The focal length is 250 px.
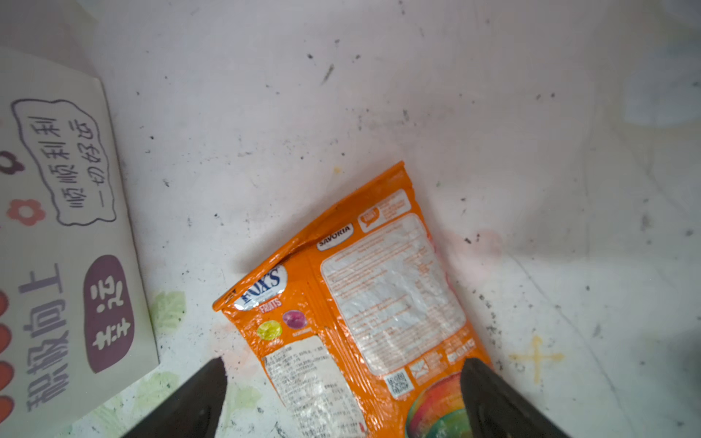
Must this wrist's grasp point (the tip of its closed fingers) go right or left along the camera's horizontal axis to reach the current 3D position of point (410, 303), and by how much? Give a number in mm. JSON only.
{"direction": "right", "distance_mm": 33}

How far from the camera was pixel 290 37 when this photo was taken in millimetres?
138

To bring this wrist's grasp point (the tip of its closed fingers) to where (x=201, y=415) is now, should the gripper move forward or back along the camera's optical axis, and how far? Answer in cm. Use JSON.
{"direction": "back", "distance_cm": 1.8}

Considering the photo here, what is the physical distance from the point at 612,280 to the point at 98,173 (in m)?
0.302

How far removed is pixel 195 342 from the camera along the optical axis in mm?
188

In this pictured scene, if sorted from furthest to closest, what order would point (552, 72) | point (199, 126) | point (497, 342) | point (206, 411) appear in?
1. point (199, 126)
2. point (497, 342)
3. point (552, 72)
4. point (206, 411)

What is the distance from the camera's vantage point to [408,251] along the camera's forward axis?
0.400 feet

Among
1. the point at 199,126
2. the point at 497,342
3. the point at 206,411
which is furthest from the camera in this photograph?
the point at 199,126

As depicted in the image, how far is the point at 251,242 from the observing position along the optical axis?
16.3 centimetres

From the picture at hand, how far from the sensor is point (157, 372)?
205 millimetres

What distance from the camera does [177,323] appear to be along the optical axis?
190mm

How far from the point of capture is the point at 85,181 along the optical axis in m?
0.155

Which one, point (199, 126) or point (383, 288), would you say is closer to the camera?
point (383, 288)

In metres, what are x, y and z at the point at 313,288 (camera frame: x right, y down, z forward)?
(-0.016, 0.030, 0.130)

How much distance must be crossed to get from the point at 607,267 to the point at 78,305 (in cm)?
29.5

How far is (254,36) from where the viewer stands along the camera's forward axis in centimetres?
14.2

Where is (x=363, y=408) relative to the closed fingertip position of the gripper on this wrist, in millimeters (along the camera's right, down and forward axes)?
(10, 40, 38)

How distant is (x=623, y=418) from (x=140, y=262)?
318mm

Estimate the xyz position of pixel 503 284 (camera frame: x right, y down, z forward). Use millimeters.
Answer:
(86, 28, 132)

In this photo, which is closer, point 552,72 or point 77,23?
point 552,72

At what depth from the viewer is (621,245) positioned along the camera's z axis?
0.117 meters

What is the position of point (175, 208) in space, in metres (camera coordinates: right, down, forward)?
(-0.120, -0.013, 0.174)

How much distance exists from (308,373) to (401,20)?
18.5 cm

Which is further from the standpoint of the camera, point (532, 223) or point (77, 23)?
point (77, 23)

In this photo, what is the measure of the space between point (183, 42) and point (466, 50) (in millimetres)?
165

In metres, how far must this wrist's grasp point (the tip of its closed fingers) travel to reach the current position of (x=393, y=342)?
0.038

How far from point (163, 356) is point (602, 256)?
0.974 ft
